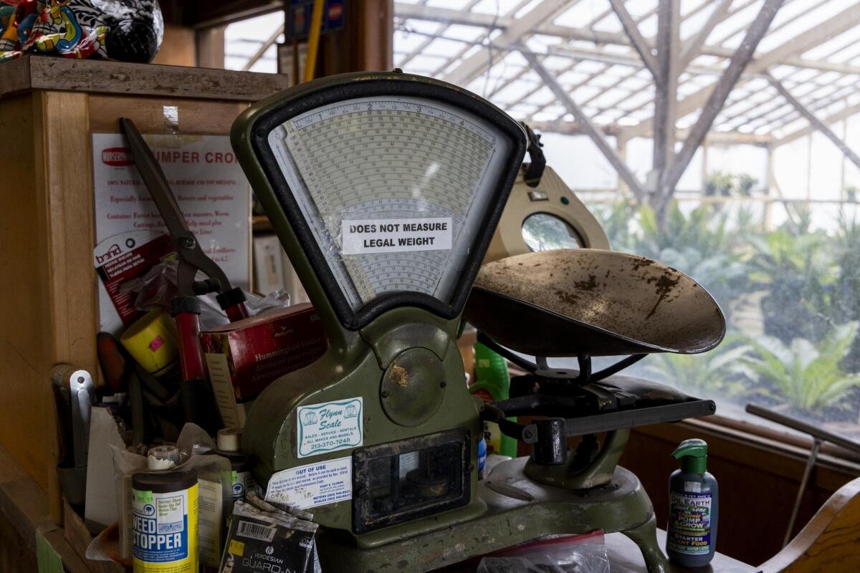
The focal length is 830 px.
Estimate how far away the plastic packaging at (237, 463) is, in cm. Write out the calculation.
Opposite edges: (225, 427), (240, 499)
Real size: about 7.8 cm
Apparent size = sqrt((240 - 225)^2 + (499 - 427)^2) = 74 px
Depth = focal length * real size / apparent size = 830 * 7.8 / 74 = 87.5 cm
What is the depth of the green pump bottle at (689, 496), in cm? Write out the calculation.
Opposite edges: (695, 438), (690, 568)
Real size: about 17.5 cm
Apparent size = sqrt((695 - 690)^2 + (568 - 438)^2) = 130 px
Depth = focal length * real size / apparent size = 830 * 17.5 / 130 = 111.7 cm
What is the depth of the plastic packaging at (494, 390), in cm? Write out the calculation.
Opposite edges: (486, 345), (497, 453)
Real size: about 19.4 cm
Apparent size = sqrt((497 - 486)^2 + (453 - 345)^2) = 109 px
Depth = focal length * real size / apparent size = 830 * 19.4 / 109 = 147.7 cm
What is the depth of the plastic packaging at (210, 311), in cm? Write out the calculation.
Opposite edges: (121, 287), (289, 304)
Real size: about 24.9 cm
Apparent size = sqrt((289 - 121)^2 + (304 - 287)^2) = 169 px
Depth = focal length * real size / apparent size = 830 * 24.9 / 169 = 122.3 cm
